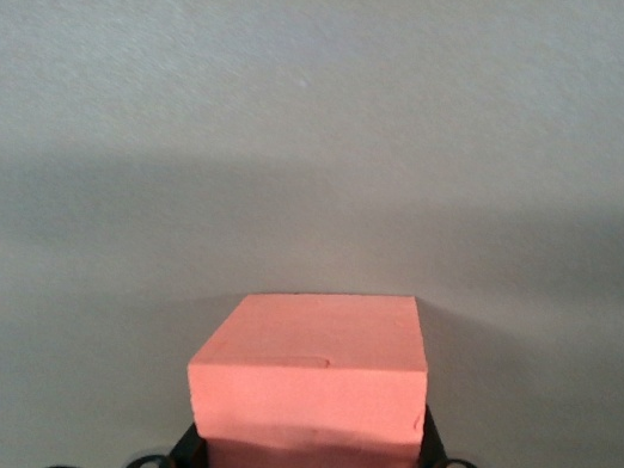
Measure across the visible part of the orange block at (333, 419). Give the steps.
Actual size ~ 5.9 cm
Endpoints: (195, 419), (422, 419)
Apparent size = 422 - 195 = 227 px
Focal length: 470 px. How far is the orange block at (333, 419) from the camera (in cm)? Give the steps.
Depth = focal length * actual size / apparent size = 470 * 5.9 / 227 = 12.2 cm
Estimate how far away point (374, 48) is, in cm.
14.7
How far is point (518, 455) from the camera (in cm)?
17.9
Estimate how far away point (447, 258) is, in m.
0.162
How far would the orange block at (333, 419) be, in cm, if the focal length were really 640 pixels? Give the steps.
Depth = focal length * actual size / apparent size = 640 * 5.9 / 227 = 16.6 cm
